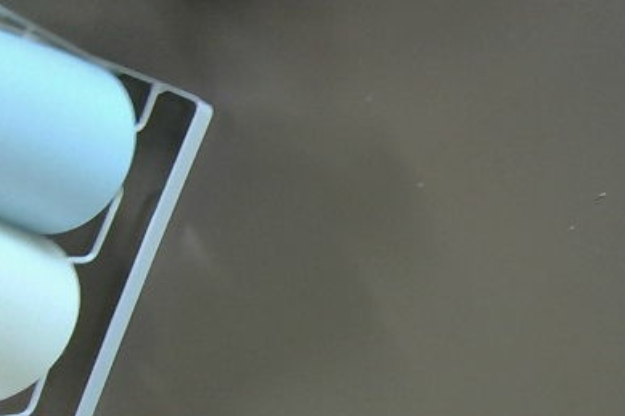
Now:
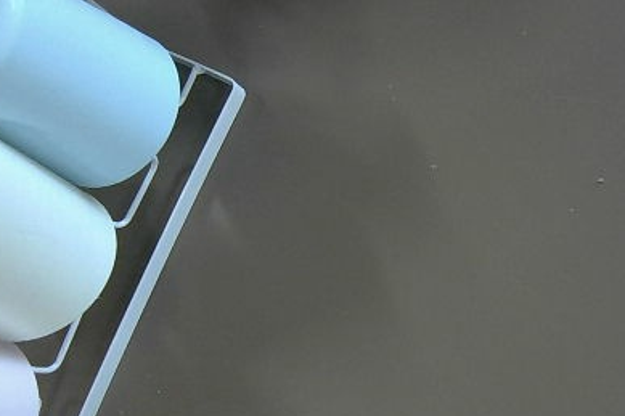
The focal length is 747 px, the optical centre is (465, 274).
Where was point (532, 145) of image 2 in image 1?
[525, 157]
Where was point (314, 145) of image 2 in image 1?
[289, 165]
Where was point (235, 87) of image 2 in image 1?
[200, 105]
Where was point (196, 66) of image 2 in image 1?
[156, 85]
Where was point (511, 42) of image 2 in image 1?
[498, 44]
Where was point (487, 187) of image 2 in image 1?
[478, 204]
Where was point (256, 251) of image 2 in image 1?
[234, 281]
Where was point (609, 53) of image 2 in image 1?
[605, 53]
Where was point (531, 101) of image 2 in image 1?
[521, 109]
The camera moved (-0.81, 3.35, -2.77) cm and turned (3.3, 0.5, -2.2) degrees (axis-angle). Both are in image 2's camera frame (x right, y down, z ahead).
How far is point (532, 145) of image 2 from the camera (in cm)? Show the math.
Same point in image 1: (525, 157)
Lens distortion: small
Corrected for the turn = (525, 157) rotated by (-3.3, -0.5, 2.2) degrees = (522, 203)
Shift in y = 203 − 145 = 58 px
Pixels from centre = 203 − 274 = -71 px
Depth = (focal length × move down − pixels from centre × move ahead) ÷ shift = (747 × 3.35 − (-71) × (-2.77)) ÷ 58 = (2502.45 − 196.67) ÷ 58 = 2305.78 ÷ 58 = 39.8 cm
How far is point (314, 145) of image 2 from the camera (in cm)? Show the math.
Same point in image 1: (289, 165)
Lens distortion: small
Corrected for the turn = (289, 165) rotated by (-3.3, -0.5, 2.2) degrees = (287, 202)
Shift in y = 202 − 145 = 57 px
Pixels from centre = 202 − 274 = -72 px
Depth = (focal length × move down − pixels from centre × move ahead) ÷ shift = (747 × 3.35 − (-72) × (-2.77)) ÷ 57 = (2502.45 − 199.44) ÷ 57 = 2303.01 ÷ 57 = 40.4 cm
